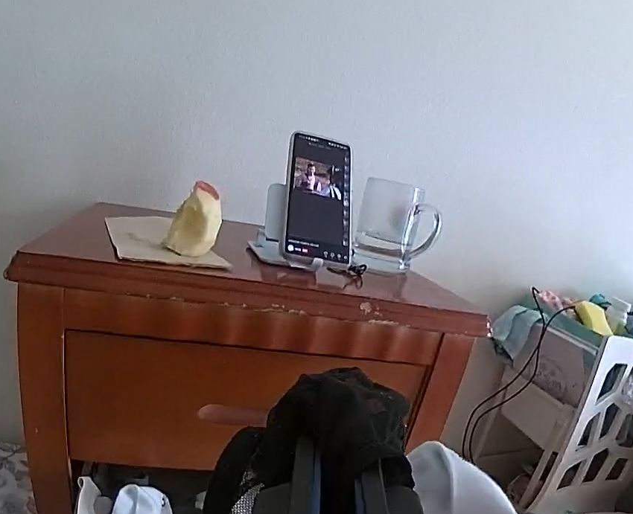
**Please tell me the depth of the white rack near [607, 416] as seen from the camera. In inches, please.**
Maybe 31.1 inches.

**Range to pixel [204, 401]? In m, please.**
Approximately 0.423 metres.

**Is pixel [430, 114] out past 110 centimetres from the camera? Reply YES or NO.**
NO

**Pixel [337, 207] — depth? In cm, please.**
50.4 centimetres from the camera.

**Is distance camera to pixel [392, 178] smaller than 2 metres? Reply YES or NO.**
YES

